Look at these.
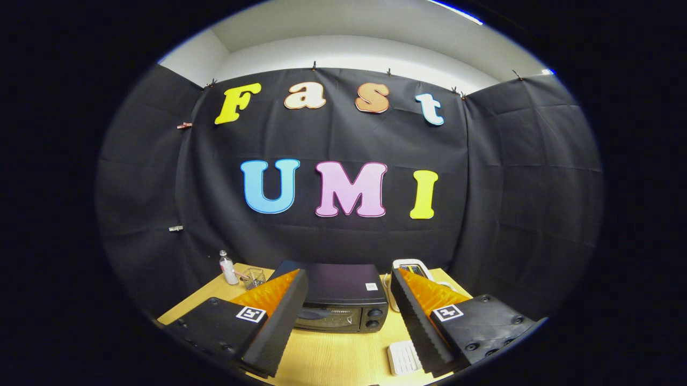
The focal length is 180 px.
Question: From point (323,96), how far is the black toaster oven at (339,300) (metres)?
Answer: ~1.085 m

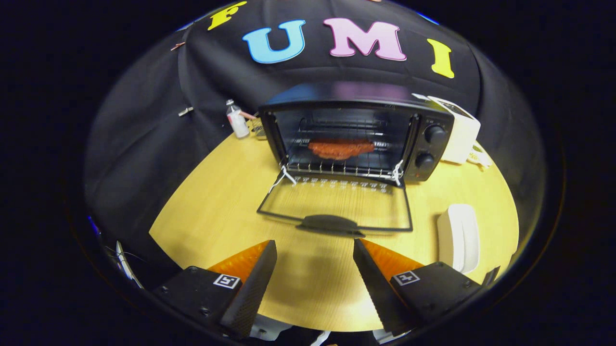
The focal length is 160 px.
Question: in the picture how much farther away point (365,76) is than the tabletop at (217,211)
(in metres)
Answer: ~0.205 m

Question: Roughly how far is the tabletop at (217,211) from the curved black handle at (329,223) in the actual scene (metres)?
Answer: ~0.277 m

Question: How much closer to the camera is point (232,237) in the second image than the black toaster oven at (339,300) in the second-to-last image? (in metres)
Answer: 0.106 m

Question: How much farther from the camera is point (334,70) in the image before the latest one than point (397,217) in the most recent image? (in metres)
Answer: 0.557 m

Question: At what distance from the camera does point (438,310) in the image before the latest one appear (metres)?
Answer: ~0.063 m

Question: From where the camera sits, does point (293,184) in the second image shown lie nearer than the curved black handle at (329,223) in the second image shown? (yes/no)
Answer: No

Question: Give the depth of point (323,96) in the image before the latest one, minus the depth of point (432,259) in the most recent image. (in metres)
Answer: 0.661 m

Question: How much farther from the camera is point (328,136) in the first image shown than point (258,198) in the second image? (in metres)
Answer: 0.529 m

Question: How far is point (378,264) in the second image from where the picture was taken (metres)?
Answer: ~0.090 m

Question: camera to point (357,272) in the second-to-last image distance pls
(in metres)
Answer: ~0.535 m

